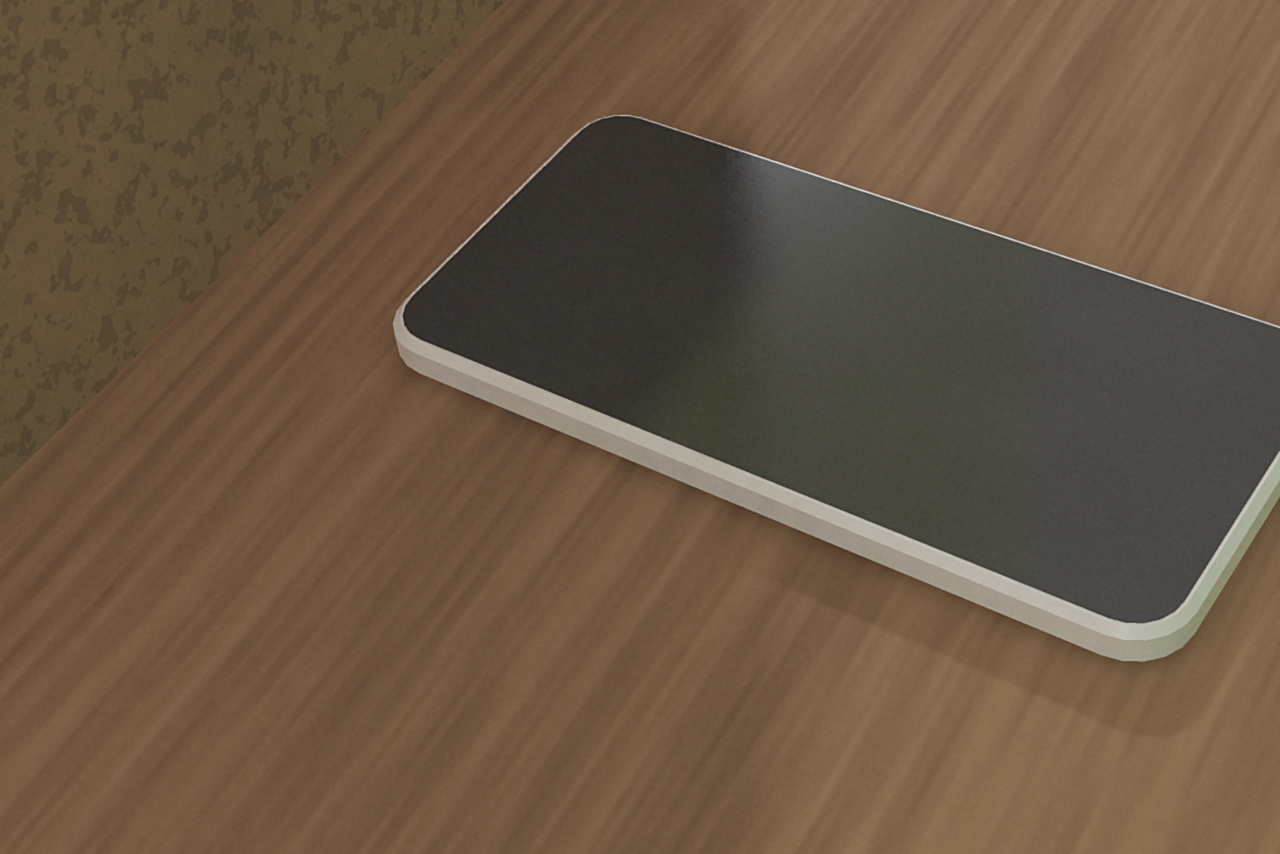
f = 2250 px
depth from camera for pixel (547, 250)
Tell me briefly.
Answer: Around 41.0 centimeters.
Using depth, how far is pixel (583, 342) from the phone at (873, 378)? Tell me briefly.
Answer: About 5.1 centimeters, straight-line.
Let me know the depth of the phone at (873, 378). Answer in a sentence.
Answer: Its depth is about 37.8 centimeters.
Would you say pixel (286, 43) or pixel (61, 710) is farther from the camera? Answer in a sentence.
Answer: I think pixel (286, 43).
